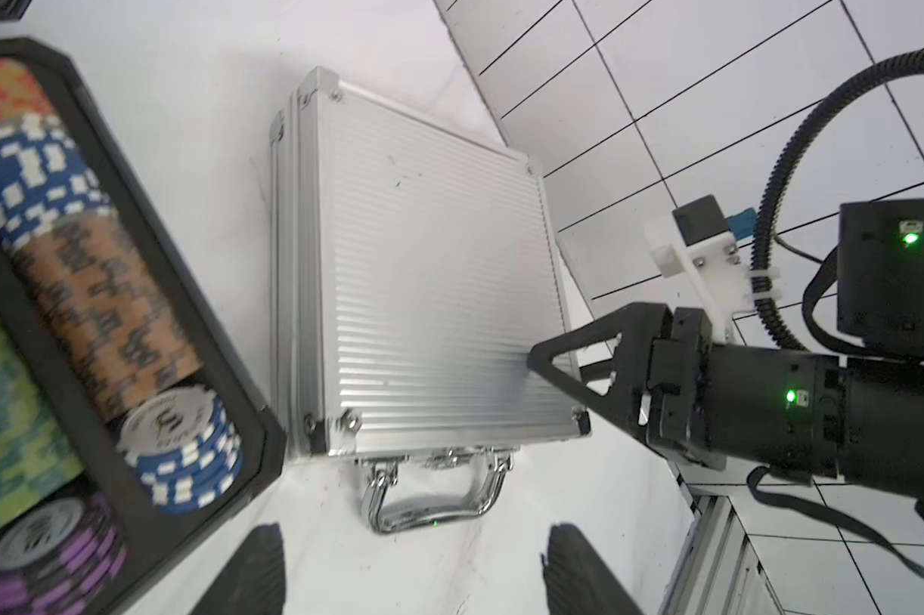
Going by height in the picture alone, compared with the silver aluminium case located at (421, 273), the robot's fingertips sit lower.
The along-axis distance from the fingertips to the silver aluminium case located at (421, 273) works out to 200 mm.
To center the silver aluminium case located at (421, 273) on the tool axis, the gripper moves 15 mm right and 55 mm down.
